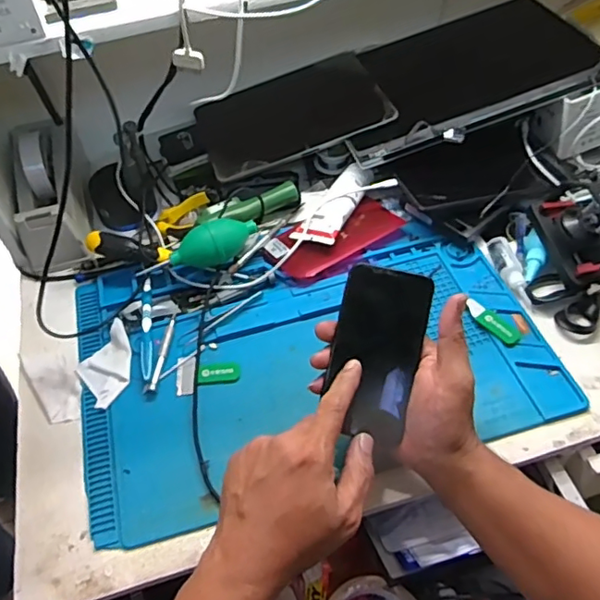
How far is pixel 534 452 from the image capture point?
1.720 feet

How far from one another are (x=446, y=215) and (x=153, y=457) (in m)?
0.428

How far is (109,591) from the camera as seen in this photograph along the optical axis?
0.467 metres

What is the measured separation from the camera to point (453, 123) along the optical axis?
665mm

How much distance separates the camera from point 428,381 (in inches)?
17.60

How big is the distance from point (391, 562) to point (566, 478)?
0.607 feet

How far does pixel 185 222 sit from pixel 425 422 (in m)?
0.402

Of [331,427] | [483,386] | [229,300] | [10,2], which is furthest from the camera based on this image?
[229,300]

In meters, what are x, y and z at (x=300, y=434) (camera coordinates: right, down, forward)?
(-0.001, 0.101, 0.413)

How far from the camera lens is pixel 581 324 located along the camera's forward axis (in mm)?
599

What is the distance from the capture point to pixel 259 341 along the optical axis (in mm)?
601

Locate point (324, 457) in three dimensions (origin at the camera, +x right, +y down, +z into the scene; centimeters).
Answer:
(1.7, 11.3, 40.1)

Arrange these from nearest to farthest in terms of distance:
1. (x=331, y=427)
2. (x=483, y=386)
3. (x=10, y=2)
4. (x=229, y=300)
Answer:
(x=331, y=427) → (x=10, y=2) → (x=483, y=386) → (x=229, y=300)

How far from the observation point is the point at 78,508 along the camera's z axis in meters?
0.502

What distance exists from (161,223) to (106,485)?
0.319 metres

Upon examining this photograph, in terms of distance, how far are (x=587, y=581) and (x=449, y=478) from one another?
11.1cm

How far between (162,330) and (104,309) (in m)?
0.082

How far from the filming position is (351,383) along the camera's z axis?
0.447 metres

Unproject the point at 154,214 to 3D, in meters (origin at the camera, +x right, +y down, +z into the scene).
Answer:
(-0.192, -0.113, 0.713)

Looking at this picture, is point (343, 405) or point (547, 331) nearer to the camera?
point (343, 405)

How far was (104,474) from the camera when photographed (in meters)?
0.520

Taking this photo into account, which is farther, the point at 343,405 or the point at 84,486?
the point at 84,486

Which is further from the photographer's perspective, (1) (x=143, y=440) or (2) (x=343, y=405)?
(1) (x=143, y=440)
